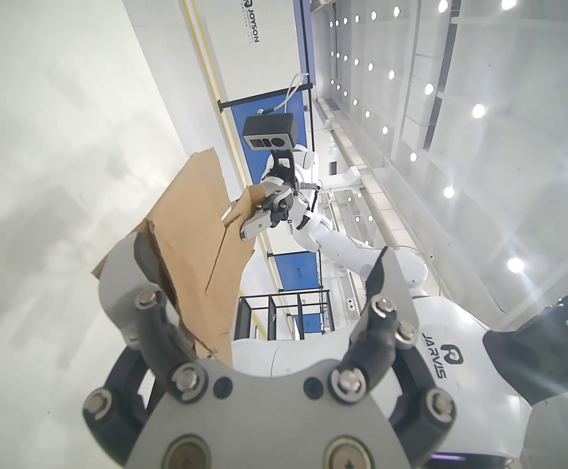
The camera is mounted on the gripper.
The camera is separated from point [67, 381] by 0.2 m.
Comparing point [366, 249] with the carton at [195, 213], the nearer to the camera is the carton at [195, 213].
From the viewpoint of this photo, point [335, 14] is 5.0 m away.
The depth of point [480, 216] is 3.4 m.
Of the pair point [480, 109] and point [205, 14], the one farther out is point [480, 109].
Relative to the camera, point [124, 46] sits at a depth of 0.4 m.
